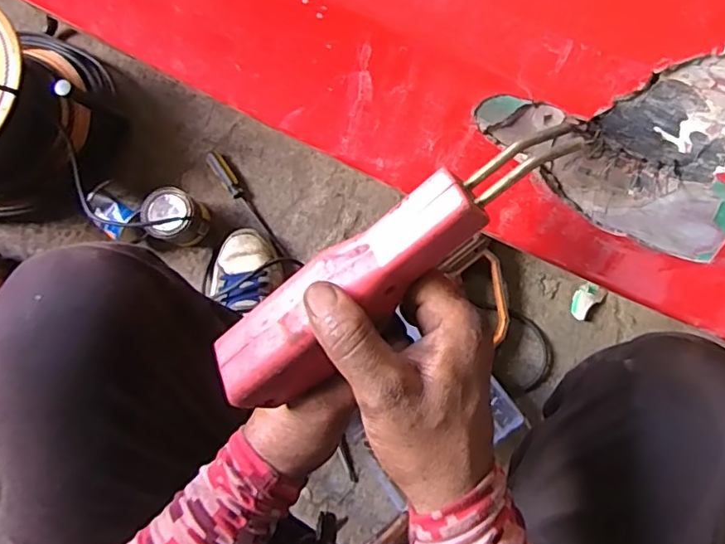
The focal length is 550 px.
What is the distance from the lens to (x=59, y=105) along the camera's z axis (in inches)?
33.13

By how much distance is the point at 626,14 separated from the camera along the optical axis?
0.760 ft

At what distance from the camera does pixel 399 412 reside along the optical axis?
0.26 metres

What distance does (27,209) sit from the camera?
0.91 m

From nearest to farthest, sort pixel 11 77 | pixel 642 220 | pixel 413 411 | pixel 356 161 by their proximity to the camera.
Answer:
pixel 413 411, pixel 642 220, pixel 356 161, pixel 11 77

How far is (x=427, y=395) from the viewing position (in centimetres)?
26.3

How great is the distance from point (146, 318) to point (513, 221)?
0.25 metres

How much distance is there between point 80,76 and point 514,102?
868 millimetres

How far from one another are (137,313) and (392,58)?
235 millimetres

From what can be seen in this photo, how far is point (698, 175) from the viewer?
257mm

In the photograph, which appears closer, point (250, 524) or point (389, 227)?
point (389, 227)

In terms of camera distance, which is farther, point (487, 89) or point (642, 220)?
point (642, 220)

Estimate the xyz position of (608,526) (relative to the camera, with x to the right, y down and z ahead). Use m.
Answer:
(0.157, 0.159, 0.358)

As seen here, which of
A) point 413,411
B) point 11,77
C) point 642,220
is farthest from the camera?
point 11,77

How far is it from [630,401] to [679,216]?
0.14 m

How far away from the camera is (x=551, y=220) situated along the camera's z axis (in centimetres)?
31.3

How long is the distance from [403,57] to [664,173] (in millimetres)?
146

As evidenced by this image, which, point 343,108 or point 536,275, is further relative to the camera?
point 536,275

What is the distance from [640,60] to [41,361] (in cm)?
37.1

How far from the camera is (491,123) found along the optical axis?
0.28m

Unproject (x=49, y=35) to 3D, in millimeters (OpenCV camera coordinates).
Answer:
(-525, -403, 931)

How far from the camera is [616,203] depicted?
0.959ft

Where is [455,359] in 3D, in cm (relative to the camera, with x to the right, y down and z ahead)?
(4.6, 4.1, 26.9)
